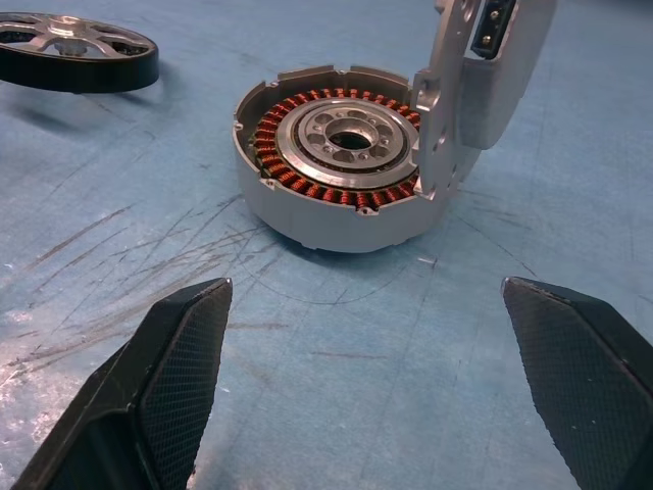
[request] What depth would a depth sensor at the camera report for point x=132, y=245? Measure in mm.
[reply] Approximately 166 mm.
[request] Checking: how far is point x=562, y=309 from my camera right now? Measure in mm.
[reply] Approximately 79 mm.
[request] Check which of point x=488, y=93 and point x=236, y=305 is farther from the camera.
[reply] Point x=236, y=305.
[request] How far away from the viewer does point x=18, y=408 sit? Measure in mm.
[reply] Approximately 125 mm.
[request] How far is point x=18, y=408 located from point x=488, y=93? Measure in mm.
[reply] Approximately 167 mm.
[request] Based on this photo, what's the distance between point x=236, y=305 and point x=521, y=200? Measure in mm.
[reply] Approximately 154 mm.
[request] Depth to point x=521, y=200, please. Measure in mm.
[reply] Approximately 208 mm.
